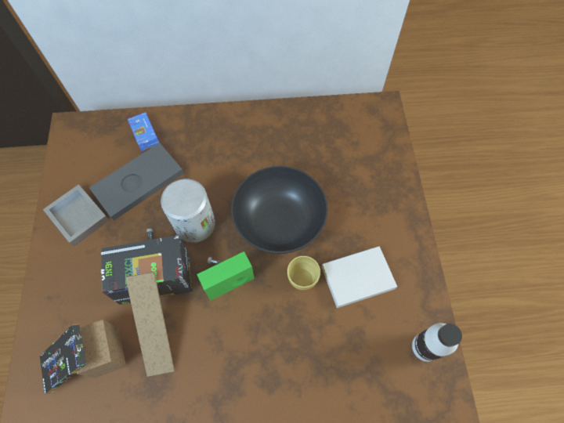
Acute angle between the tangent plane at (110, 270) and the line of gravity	90°
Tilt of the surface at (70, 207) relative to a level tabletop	0°
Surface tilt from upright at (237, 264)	90°
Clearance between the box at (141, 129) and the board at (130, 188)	8 millimetres
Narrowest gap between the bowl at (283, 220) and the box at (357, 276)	43 millimetres
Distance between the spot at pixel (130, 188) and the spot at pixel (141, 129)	126 millimetres
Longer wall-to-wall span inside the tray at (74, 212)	74 millimetres
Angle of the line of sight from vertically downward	25°
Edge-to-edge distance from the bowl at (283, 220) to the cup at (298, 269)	10 millimetres
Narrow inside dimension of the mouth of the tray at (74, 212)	61 millimetres
